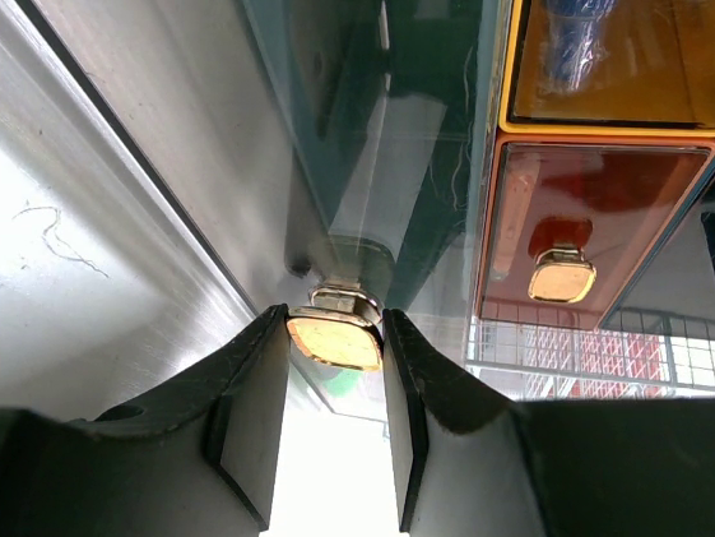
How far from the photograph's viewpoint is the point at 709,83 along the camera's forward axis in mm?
158

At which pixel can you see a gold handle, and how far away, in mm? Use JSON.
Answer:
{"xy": [561, 278], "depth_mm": 245}

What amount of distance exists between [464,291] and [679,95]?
17.5cm

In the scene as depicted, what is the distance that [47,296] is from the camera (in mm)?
86

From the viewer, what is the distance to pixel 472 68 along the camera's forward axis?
19.0 centimetres

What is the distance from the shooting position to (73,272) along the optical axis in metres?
0.09

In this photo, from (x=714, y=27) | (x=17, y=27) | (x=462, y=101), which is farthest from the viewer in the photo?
(x=462, y=101)

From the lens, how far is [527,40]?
16.2cm

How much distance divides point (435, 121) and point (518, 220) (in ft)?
0.20

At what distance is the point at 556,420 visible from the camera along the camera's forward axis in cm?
3.4

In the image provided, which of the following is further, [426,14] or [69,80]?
[426,14]

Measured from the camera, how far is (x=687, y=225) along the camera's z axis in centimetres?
21.2

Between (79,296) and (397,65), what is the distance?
16.3 centimetres

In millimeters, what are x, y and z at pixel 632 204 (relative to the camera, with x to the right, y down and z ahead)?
(114, -26, 207)

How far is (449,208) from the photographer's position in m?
0.27

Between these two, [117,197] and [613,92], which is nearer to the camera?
[117,197]

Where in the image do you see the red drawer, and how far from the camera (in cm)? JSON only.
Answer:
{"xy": [590, 230], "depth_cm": 22.9}

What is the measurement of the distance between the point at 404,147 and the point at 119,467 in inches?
9.01

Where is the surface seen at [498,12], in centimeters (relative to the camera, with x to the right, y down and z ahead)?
(4.5, -8.2, 15.7)
